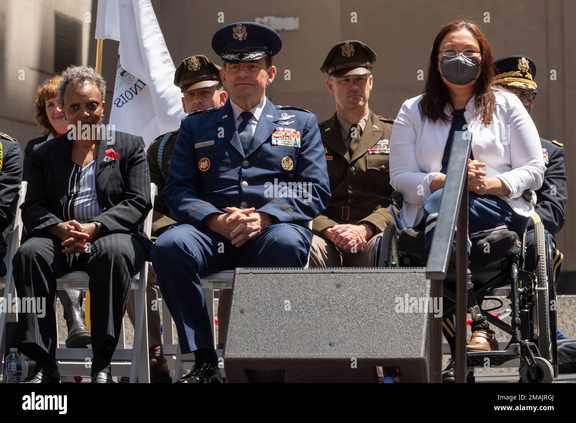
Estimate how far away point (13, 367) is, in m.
8.820
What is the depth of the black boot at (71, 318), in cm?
1158.6
